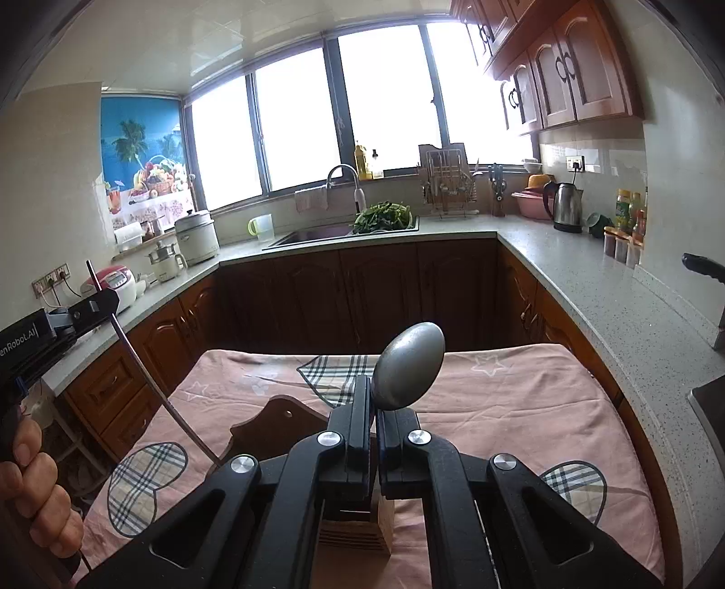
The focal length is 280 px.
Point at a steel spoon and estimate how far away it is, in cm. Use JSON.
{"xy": [410, 366], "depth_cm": 9.3}
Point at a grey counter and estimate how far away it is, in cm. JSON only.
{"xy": [588, 281], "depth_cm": 54.9}
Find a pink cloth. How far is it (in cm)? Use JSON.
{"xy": [497, 398], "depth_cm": 37.7}
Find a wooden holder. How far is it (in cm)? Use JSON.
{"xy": [280, 422], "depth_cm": 20.1}
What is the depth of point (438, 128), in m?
1.515
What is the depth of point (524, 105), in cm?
93.5
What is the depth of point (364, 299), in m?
1.347
